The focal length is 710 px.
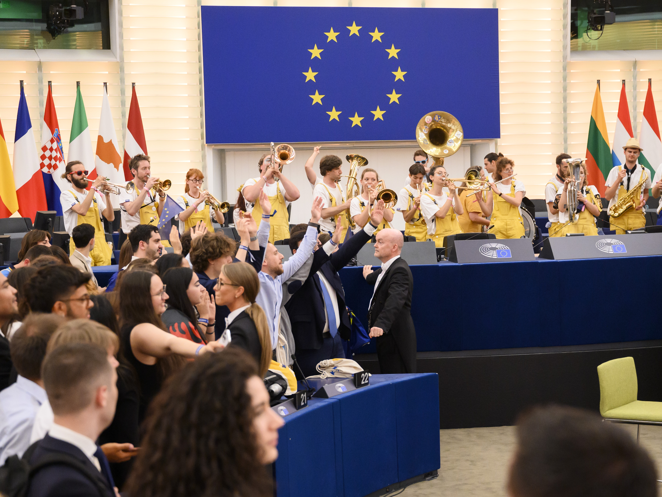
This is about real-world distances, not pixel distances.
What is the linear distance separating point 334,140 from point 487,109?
284 cm

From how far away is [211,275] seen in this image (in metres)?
4.23

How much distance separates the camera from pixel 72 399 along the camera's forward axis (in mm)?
1852

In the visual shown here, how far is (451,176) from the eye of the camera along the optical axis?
43.8ft

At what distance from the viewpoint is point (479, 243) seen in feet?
20.4

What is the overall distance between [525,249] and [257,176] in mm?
7090

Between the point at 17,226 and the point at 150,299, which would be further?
the point at 17,226

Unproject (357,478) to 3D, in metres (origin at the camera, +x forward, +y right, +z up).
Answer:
(4.26, 0.16, -1.38)

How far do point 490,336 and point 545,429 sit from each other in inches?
198

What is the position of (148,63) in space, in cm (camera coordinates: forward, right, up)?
(1260, -324, 329)

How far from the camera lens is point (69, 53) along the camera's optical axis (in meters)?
12.4

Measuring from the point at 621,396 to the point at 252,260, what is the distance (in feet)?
8.42

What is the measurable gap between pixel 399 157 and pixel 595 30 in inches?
182

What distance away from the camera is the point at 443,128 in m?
9.28

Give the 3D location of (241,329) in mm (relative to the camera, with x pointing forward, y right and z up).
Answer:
(3172, -401, -361)

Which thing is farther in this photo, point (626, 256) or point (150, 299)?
point (626, 256)

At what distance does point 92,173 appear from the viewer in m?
11.4

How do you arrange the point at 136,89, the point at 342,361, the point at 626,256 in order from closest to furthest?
the point at 342,361 → the point at 626,256 → the point at 136,89

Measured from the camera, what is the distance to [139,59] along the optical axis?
12575 millimetres

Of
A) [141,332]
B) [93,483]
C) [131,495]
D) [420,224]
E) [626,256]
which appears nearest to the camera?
[131,495]

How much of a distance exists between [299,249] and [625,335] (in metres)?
3.40

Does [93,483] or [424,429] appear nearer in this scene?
[93,483]

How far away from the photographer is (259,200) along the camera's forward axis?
6950 millimetres
